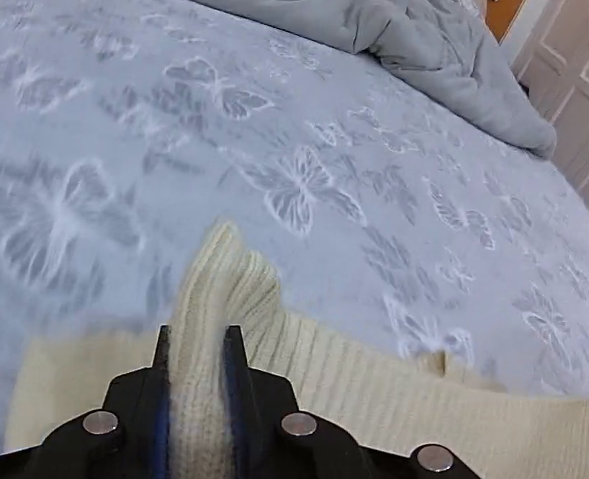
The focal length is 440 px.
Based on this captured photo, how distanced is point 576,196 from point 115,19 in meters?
1.409

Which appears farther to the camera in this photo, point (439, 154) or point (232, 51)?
point (439, 154)

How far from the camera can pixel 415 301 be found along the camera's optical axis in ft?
1.462

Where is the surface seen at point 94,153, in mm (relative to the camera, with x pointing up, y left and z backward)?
(79, 181, -372)

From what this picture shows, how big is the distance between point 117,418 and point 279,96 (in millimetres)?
630

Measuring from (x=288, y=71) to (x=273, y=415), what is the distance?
2.467 feet

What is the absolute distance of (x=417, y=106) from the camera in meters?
0.990

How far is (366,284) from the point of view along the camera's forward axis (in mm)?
425

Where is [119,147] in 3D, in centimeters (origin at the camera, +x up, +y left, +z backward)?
(8.9, 16.6, -39.7)

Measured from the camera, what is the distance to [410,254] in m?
0.503

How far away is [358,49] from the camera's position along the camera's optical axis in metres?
1.066

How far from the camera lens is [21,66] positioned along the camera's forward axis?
0.417m

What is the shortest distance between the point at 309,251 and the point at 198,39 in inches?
18.91

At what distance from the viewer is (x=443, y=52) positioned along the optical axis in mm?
1203

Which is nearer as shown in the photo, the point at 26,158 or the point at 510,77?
the point at 26,158

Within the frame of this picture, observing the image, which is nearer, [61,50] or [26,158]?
[26,158]

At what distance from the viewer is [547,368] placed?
1.572ft

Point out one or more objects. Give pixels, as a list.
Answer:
- cream sweater [417,402]
